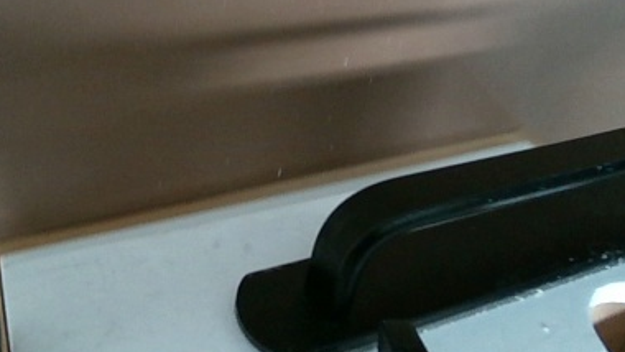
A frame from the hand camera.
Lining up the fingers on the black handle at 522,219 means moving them 12.8 cm to the right and 0.3 cm up.
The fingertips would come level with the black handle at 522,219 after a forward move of 9.3 cm.
